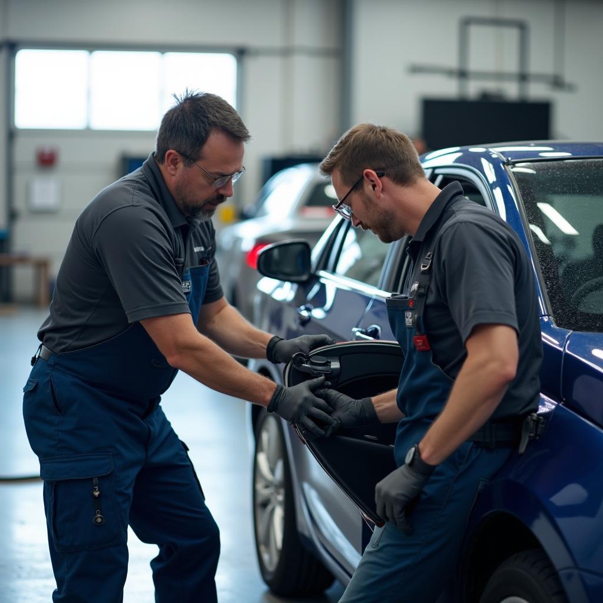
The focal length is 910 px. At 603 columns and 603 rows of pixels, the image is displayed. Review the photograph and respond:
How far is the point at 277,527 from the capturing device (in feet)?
11.4

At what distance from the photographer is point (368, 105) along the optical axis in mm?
14055

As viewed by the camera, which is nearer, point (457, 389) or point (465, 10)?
point (457, 389)

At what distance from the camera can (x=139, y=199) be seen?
7.92 ft

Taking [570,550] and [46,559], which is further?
[46,559]

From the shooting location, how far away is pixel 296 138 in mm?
14539

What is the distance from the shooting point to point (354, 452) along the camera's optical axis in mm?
2430

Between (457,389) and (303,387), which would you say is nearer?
(457,389)

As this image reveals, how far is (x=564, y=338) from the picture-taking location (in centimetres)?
196

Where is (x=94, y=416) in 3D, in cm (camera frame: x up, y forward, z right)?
(-31, 245, -55)

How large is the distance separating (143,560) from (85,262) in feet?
6.32

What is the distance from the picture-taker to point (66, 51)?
1415cm

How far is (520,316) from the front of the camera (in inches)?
72.5

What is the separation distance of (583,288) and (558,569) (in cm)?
78

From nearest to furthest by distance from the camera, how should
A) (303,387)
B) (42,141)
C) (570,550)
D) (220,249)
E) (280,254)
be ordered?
1. (570,550)
2. (303,387)
3. (280,254)
4. (220,249)
5. (42,141)

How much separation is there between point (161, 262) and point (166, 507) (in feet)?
2.59

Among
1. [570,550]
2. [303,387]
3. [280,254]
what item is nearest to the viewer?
[570,550]

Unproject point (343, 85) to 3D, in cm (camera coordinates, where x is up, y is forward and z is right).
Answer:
(338, 1428, 65)

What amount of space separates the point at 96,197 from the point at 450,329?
1063mm

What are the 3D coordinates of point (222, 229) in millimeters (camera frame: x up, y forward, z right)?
(1153, 14578, -1266)

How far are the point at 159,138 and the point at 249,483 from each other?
283cm

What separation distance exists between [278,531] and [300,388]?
123 centimetres

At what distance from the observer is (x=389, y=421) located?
7.80 feet
